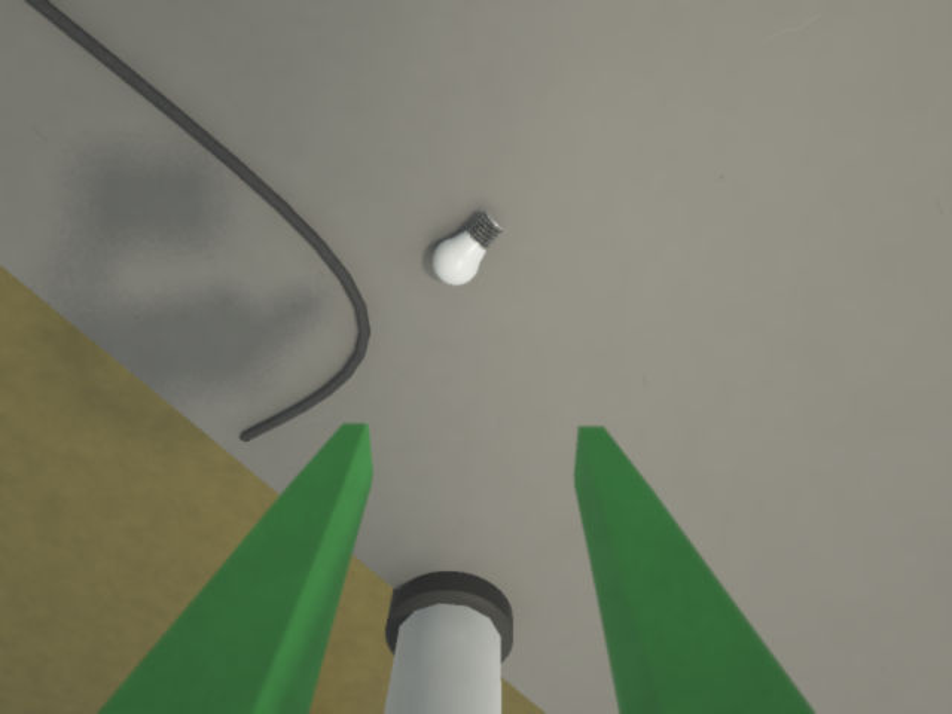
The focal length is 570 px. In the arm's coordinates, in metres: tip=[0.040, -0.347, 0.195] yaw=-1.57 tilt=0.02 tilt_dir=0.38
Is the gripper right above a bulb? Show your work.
Bulb: at (466, 250)
Where the gripper would land: (486, 226)
Gap right in the image ≈ -0.010 m
Gap up in the image ≈ -0.011 m
Image right, in the arm's axes = (cos(yaw), sin(yaw)) = (cos(-1.57), sin(-1.57)) = (0.001, -1.000)
Image up, in the arm's axes = (-sin(yaw), cos(yaw)) = (1.000, 0.001)
Move = gap right * image right + gap up * image up = -0.010 * (0.001, -1.000) + (-0.011) * (1.000, 0.001) = (-0.011, 0.010) m
Target = tip + move = (0.040, -0.347) + (-0.011, 0.010) = (0.029, -0.337) m
Length of the move = sqrt((-0.011)^2 + 0.010^2) = 0.015 m
Lined up (within 0.02 m)? 0.015 < 0.02, so yes
